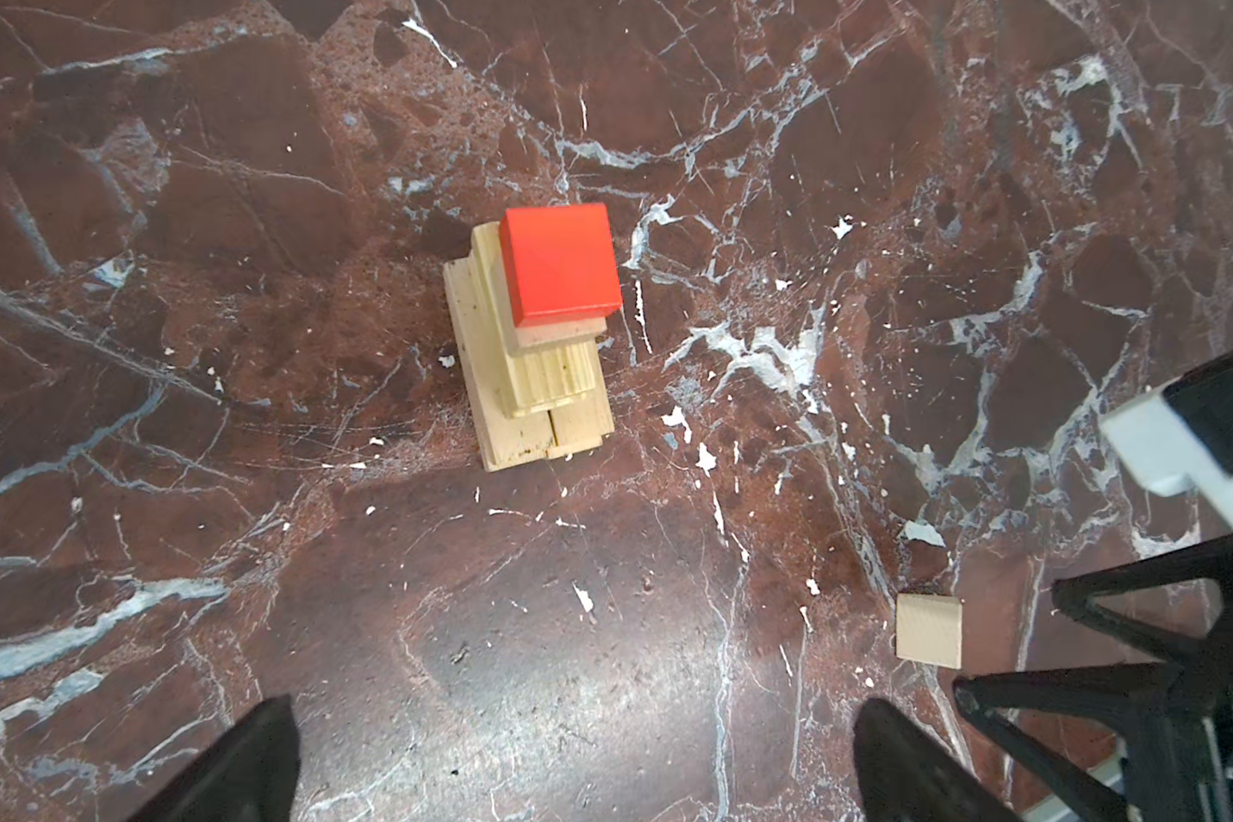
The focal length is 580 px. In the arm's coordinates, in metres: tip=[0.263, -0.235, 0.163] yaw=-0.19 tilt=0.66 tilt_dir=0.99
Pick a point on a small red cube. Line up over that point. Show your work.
Small red cube: at (553, 240)
Spot straight below the gripper: (469, 588)
Error right in the image ≈ 0.012 m
Error up in the image ≈ 0.104 m
Image right, in the arm's axes = (cos(yaw), sin(yaw)) = (cos(-0.19), sin(-0.19)) = (0.982, -0.189)
Image up, in the arm's axes = (-sin(yaw), cos(yaw)) = (0.189, 0.982)
Move = error right × image right + error up × image up = 0.012 × (0.982, -0.189) + 0.104 × (0.189, 0.982) = (0.031, 0.100) m
New position = tip + move = (0.263, -0.235) + (0.031, 0.100) = (0.294, -0.135) m
Distance to move = √(0.031² + 0.100²) = 0.105 m
Already lined up (within 0.02 m)? 0.105 ≥ 0.02, so no
